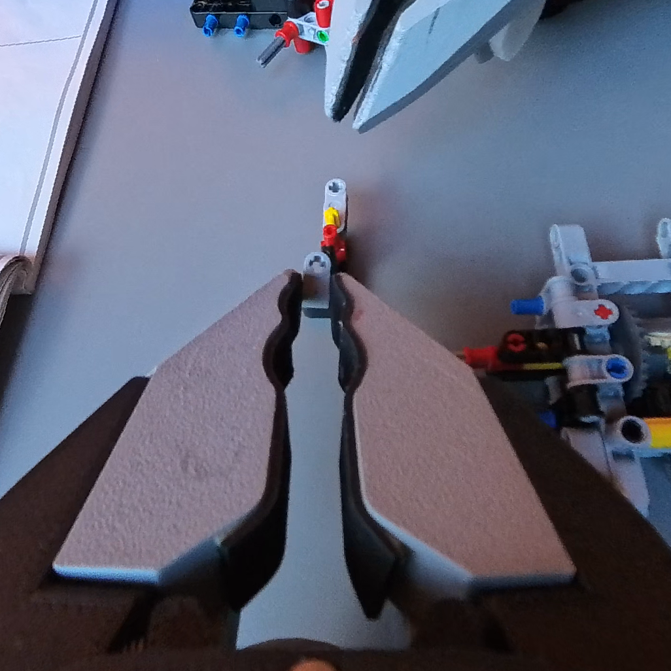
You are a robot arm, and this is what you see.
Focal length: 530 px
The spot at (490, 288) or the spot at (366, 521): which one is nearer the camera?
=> the spot at (366, 521)
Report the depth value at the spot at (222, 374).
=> roughly 3.8 inches
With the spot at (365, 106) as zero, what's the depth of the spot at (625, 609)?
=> roughly -3.0 inches
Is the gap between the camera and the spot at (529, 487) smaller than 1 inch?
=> no
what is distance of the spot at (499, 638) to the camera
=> roughly 2.4 inches
